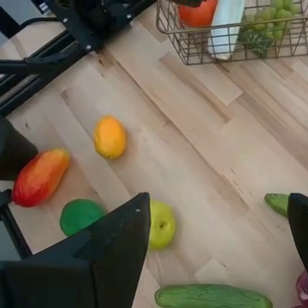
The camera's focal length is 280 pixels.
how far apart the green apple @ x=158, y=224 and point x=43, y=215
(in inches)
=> The distance is about 9.5 inches.
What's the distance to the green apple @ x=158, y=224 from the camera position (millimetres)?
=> 405 millimetres.
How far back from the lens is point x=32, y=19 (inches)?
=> It's about 28.0 inches away.
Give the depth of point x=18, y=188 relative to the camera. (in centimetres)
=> It's roughly 50.2 centimetres from the lens.
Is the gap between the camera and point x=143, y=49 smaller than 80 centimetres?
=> Yes
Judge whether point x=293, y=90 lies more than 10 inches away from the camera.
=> Yes
